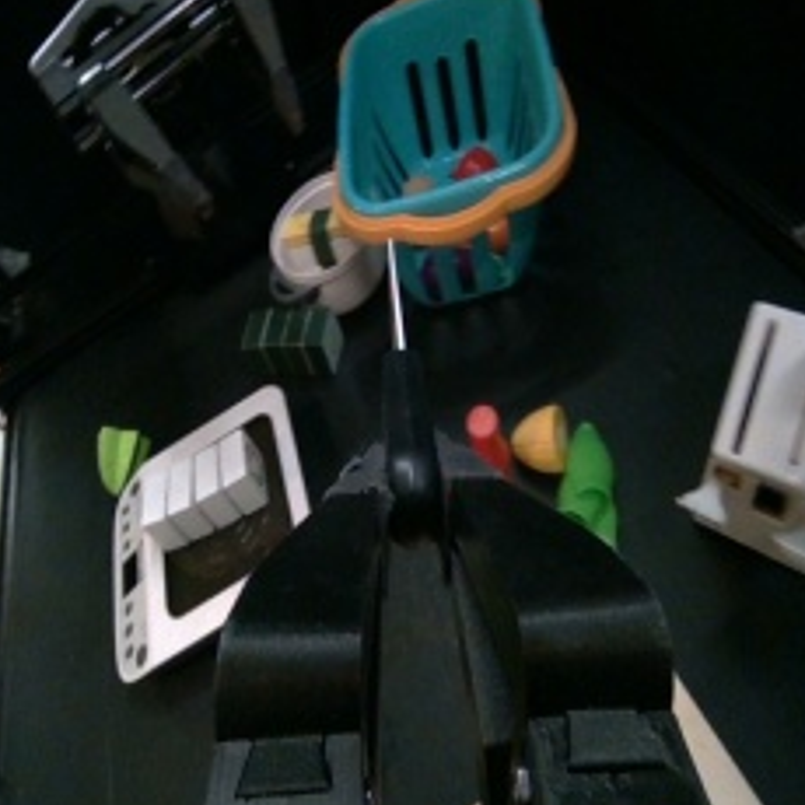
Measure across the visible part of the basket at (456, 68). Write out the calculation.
Real span: about 18.1 cm
Edge pixels: (339, 171), (568, 105)
Apparent span = sqrt((568 - 339)^2 + (171 - 105)^2) = 238 px
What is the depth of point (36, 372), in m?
0.679
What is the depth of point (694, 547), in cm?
36.3
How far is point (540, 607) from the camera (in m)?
0.075
